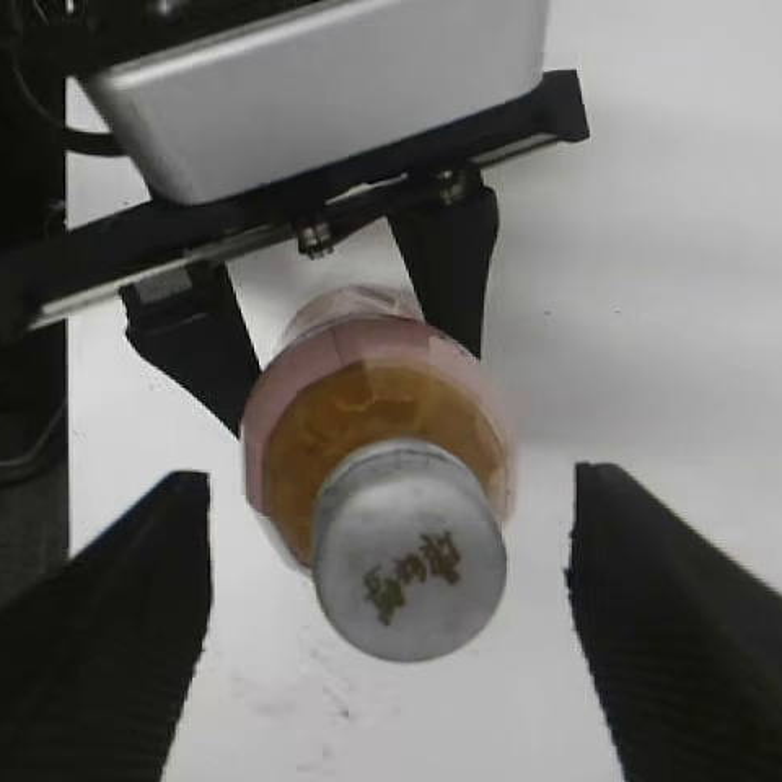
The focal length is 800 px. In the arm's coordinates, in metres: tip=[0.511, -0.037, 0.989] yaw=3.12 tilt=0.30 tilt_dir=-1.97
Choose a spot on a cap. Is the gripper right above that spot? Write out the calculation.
Cap: pixel (409, 571)
Going straight down, the gripper lands at: (397, 528)
Error right in the image ≈ 0.000 m
Error up in the image ≈ -0.004 m
Image right, in the arm's axes = (cos(yaw), sin(yaw)) = (cos(3.12), sin(3.12)) = (-1.000, 0.022)
Image up, in the arm's axes = (-sin(yaw), cos(yaw)) = (-0.022, -1.000)
Move = error right × image right + error up × image up = 0.000 × (-1.000, 0.022) + (-0.004) × (-0.022, -1.000) = (0.000, 0.004) m
Goal = tip + move = (0.511, -0.037) + (0.000, 0.004) = (0.511, -0.033) m
Distance to move = √(0.000² + 0.004²) = 0.004 m
Lined up (within 0.02 m)? 0.004 < 0.02, so yes
